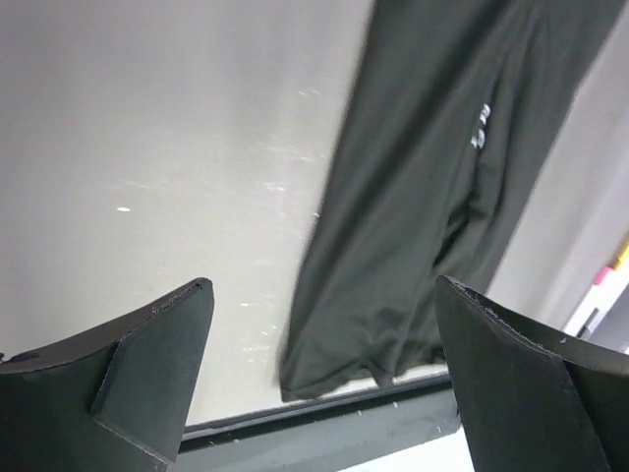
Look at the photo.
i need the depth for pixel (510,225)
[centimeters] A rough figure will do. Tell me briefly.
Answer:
Estimated at 39 centimetres.
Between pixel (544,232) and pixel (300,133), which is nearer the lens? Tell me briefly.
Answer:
Pixel (300,133) is the nearer one.
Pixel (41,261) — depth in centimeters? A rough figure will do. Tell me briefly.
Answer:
It's roughly 23 centimetres from the lens.
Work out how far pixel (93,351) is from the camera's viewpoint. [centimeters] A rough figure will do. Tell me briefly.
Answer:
It's 8 centimetres away.
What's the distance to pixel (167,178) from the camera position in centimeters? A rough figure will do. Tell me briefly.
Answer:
Pixel (167,178) sits about 23 centimetres away.
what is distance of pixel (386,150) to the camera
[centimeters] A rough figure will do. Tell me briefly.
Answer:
28 centimetres, roughly.
